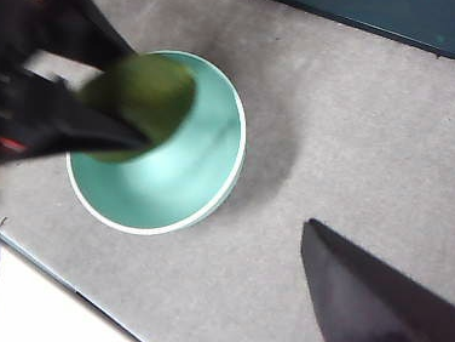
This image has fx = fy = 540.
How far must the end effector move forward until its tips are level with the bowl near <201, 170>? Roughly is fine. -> Roughly 0.23 m.
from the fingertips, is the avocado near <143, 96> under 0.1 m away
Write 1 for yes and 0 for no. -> 0
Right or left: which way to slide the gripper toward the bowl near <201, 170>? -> Right.
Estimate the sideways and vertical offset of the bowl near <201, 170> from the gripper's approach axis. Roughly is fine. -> Right 0.04 m, down 0.11 m.
